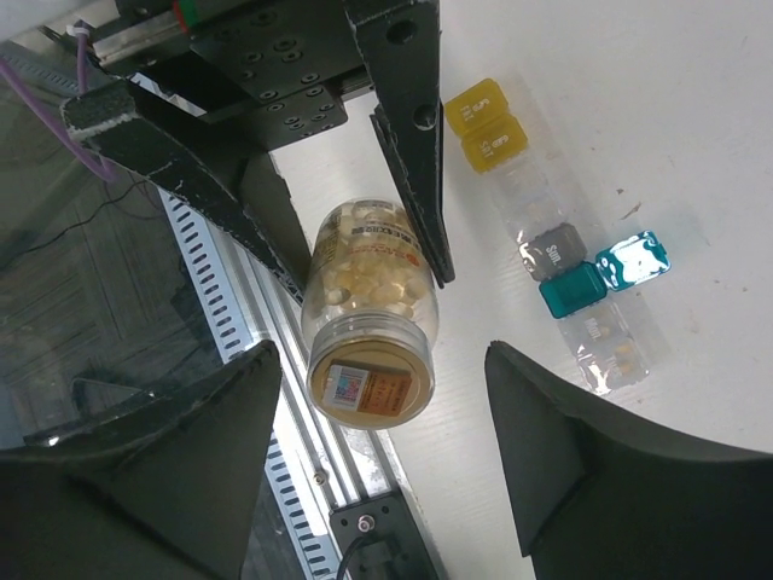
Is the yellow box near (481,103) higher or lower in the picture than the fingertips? In the picture, the yellow box near (481,103) appears higher than the fingertips.
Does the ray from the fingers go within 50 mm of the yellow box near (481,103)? no
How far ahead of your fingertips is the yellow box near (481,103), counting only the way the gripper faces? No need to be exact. Estimated 231 mm.
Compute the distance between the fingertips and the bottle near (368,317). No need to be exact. About 13 mm straight-line.
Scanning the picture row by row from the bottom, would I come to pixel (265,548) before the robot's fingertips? Yes.
